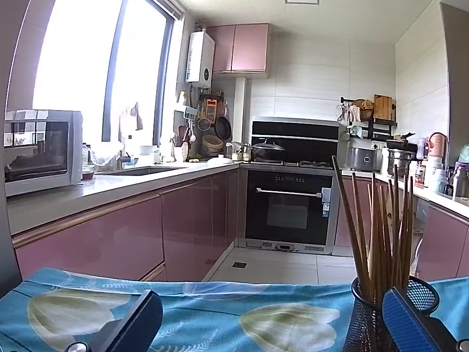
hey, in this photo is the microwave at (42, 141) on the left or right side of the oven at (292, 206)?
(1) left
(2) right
1
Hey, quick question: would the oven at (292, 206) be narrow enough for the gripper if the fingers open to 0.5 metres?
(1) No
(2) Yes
1
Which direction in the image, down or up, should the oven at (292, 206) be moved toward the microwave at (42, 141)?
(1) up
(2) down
1
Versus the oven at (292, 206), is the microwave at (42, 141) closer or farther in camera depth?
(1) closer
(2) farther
1
